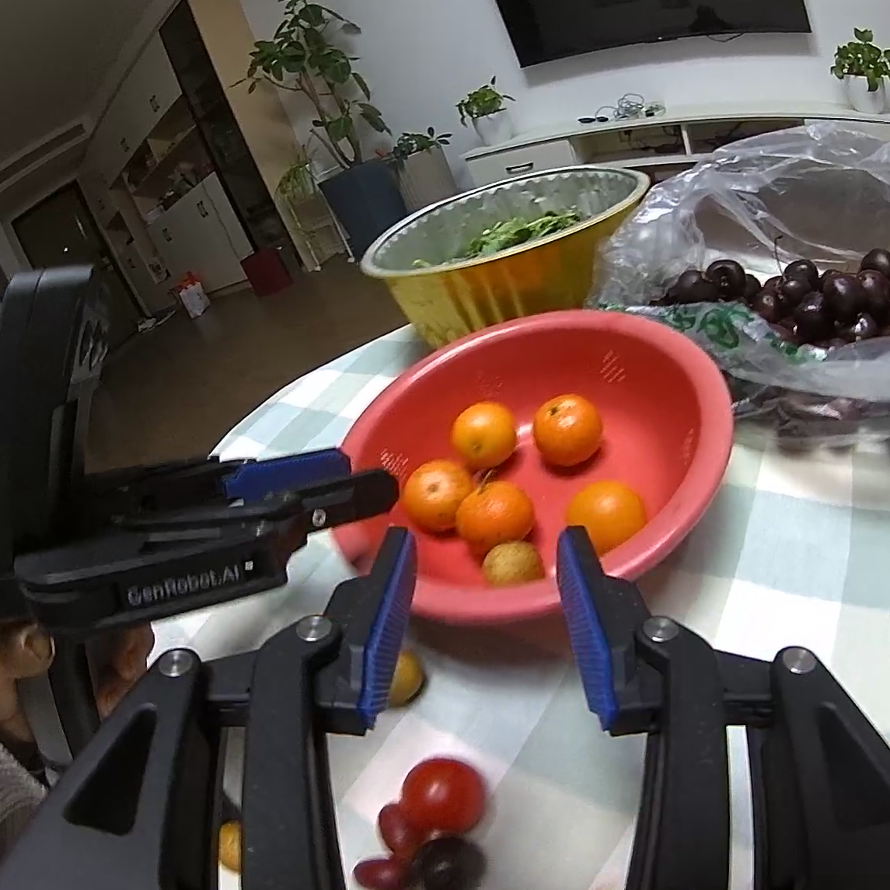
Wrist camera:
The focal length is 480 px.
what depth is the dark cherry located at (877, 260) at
22.5 cm
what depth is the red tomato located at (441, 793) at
12.7 cm
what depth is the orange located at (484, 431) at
26.7 cm
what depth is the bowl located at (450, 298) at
31.7 cm
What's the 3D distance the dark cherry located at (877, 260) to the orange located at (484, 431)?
29.1 cm
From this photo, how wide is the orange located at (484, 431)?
3.7 cm
